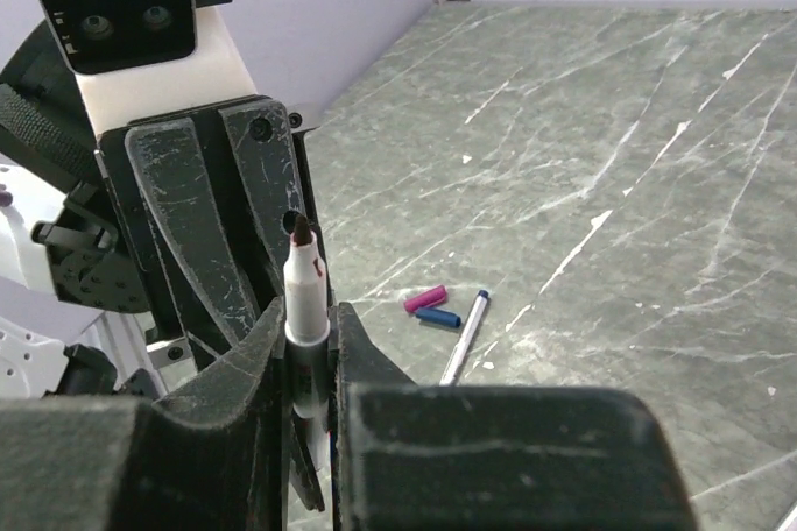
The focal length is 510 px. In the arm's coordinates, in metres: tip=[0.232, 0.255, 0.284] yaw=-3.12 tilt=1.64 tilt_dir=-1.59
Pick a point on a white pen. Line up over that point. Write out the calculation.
White pen: at (305, 277)
Spot straight below the gripper: below the image
Error right in the image: about 0.019 m
Error up in the image: about -0.022 m (as if seen from straight overhead; perspective puts the point's pixel above the landing spot)
Image right, in the arm's axes = (cos(yaw), sin(yaw)) = (cos(-3.12), sin(-3.12)) = (-1.000, -0.022)
Image up, in the arm's axes = (-sin(yaw), cos(yaw)) = (0.022, -1.000)
Move = error right * image right + error up * image up = 0.019 * (-1.000, -0.022) + (-0.022) * (0.022, -1.000) = (-0.019, 0.022) m
New position = tip + move = (0.232, 0.255) + (-0.019, 0.022) = (0.213, 0.277) m
Length of the move = sqrt((-0.019)^2 + 0.022^2) = 0.029 m
Already lined up (within 0.02 m)? 0.029 >= 0.02, so no
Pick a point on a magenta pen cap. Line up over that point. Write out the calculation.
Magenta pen cap: at (432, 297)
Spot straight below the gripper: below the image
Error right in the image: about -0.039 m
Error up in the image: about 0.211 m
Image right, in the arm's axes = (cos(yaw), sin(yaw)) = (cos(-3.12), sin(-3.12)) = (-1.000, -0.022)
Image up, in the arm's axes = (-sin(yaw), cos(yaw)) = (0.022, -1.000)
Move = error right * image right + error up * image up = -0.039 * (-1.000, -0.022) + 0.211 * (0.022, -1.000) = (0.044, -0.210) m
New position = tip + move = (0.232, 0.255) + (0.044, -0.210) = (0.276, 0.045) m
Length of the move = sqrt(0.044^2 + (-0.210)^2) = 0.215 m
Already lined up (within 0.02 m)? 0.215 >= 0.02, so no
